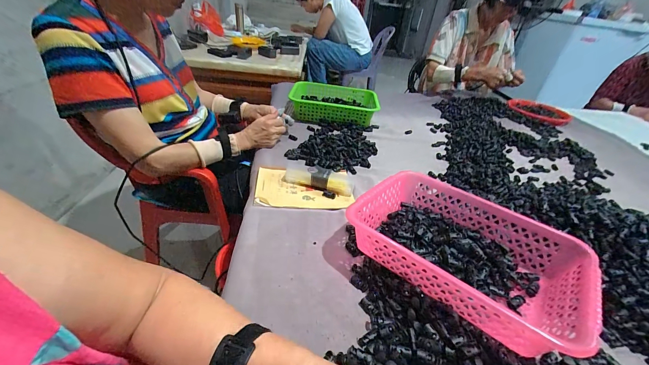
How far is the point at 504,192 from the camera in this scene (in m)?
0.635

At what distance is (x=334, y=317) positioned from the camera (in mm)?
381

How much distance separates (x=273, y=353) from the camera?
0.270 m

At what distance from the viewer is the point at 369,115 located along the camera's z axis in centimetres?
90.7

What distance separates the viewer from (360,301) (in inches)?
15.81

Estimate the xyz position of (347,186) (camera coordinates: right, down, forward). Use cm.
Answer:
(5.1, 0.8, 60.9)

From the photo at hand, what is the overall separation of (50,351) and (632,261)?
717 mm

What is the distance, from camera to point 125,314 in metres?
0.279

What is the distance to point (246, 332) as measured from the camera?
0.289 m

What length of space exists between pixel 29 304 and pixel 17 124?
51.13 inches

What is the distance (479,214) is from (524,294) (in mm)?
135

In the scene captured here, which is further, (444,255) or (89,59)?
(89,59)

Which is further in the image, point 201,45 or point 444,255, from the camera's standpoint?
point 201,45

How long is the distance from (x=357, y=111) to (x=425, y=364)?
2.388 feet

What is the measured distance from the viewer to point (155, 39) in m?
0.679

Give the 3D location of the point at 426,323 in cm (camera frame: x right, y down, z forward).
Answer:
(13.0, 17.9, 35.3)

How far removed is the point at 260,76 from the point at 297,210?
1391 mm

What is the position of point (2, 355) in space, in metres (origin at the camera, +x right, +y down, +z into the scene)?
(-0.198, 0.107, 0.171)

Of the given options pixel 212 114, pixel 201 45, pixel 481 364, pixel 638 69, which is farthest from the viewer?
pixel 201 45

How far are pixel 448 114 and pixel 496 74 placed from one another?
0.827 feet

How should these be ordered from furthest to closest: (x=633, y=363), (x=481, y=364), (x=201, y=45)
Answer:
(x=201, y=45), (x=633, y=363), (x=481, y=364)

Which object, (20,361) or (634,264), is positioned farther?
(634,264)

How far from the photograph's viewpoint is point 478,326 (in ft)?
1.151
